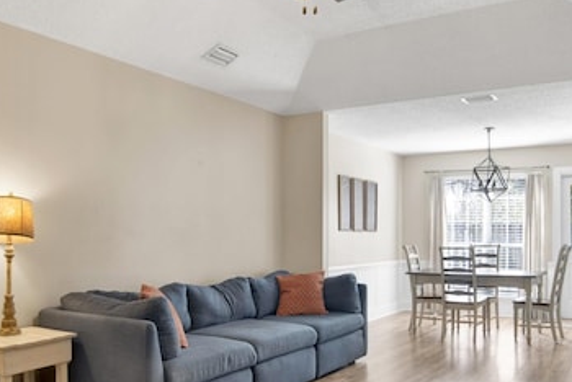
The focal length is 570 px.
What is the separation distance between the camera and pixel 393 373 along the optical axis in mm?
4768

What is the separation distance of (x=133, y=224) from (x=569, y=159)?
6.25 m

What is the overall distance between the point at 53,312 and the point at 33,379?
44 cm

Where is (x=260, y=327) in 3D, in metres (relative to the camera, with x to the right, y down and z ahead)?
(-0.19, 1.05, 4.30)

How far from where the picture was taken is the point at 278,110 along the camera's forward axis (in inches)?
238

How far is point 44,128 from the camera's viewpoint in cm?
381

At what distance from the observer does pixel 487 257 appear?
678 cm

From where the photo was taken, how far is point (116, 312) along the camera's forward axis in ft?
10.9

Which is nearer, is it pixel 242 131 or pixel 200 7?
pixel 200 7

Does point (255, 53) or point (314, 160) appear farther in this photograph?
point (314, 160)

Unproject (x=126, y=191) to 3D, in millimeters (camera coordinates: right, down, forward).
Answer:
(-1195, 16, 4347)

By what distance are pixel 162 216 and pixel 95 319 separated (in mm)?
1448

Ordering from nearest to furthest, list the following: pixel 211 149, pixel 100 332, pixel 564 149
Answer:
pixel 100 332 < pixel 211 149 < pixel 564 149

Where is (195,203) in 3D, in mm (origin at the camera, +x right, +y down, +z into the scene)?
(-785, 117, 4997)

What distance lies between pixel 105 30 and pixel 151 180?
114 cm

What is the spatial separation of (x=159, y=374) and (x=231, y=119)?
116 inches

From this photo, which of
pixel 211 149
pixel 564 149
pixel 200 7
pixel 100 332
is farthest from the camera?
pixel 564 149

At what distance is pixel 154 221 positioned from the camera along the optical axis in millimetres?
4570

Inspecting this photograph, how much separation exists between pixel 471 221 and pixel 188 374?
20.9 ft

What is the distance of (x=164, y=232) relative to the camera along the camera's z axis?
466 centimetres

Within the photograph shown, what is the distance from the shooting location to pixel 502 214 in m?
8.37

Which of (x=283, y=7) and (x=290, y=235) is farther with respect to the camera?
(x=290, y=235)

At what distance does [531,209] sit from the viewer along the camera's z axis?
8.06 m
